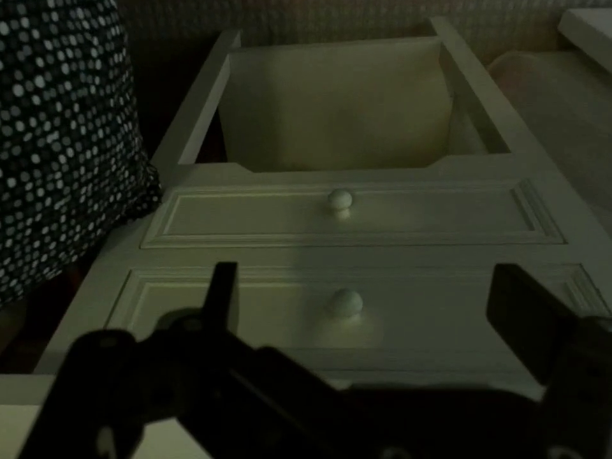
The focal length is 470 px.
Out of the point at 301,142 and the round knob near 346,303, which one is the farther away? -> the point at 301,142
